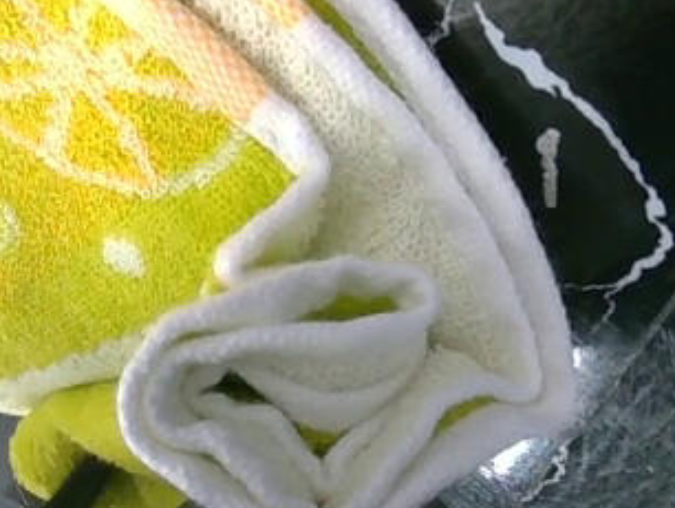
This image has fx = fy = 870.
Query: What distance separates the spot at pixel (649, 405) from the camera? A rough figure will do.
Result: 12 centimetres
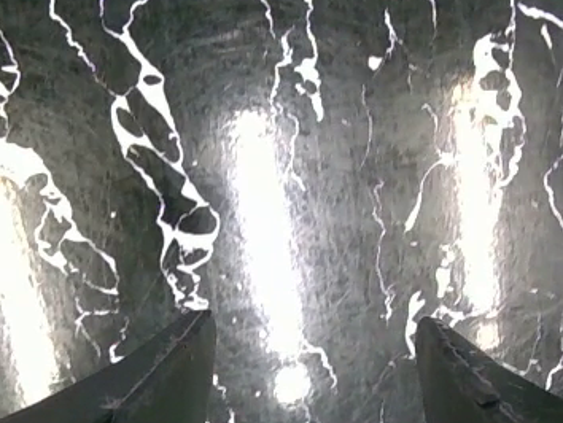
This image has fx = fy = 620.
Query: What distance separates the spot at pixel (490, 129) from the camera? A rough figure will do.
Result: 30 centimetres
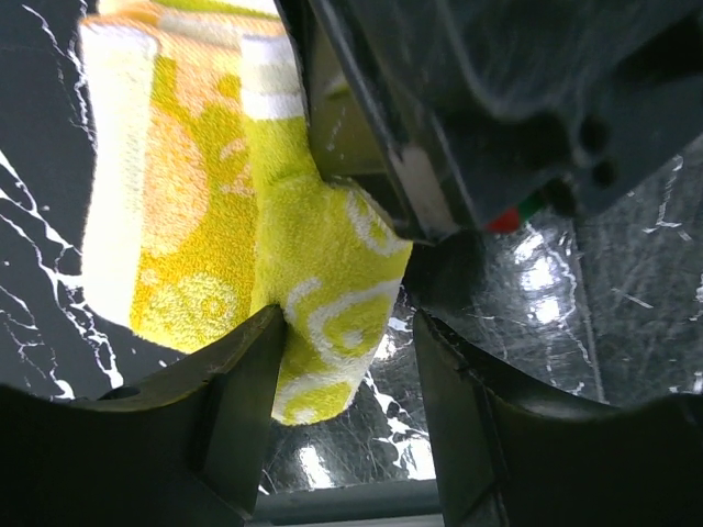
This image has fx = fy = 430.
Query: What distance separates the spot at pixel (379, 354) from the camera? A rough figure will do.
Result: 17 centimetres
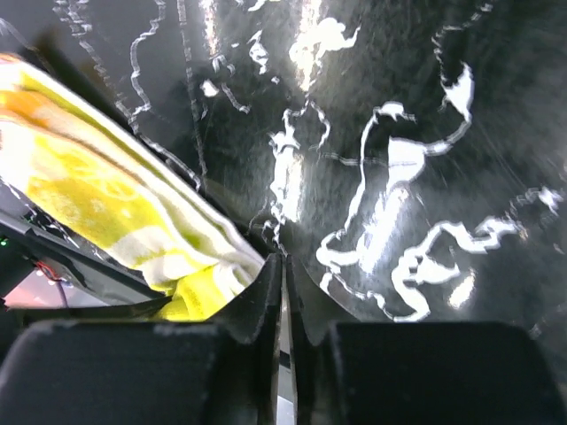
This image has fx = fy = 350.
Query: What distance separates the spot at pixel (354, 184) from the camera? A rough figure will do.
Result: 14 centimetres
